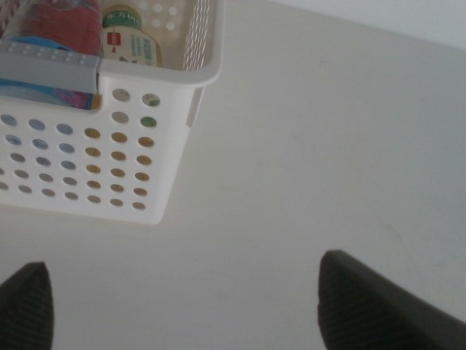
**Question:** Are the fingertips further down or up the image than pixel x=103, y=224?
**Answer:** down

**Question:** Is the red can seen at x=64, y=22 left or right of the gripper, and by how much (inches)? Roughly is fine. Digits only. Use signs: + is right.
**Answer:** -3

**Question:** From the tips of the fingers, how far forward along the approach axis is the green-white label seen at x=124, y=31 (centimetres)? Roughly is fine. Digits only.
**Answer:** 28

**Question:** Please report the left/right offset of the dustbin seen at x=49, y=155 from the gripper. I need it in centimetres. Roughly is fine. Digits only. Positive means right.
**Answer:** -8

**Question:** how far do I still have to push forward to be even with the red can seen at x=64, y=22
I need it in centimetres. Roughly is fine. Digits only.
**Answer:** 22

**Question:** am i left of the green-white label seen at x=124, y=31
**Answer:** no

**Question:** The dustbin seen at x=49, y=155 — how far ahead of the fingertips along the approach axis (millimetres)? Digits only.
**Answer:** 142

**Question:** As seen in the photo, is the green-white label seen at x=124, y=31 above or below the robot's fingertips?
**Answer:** above

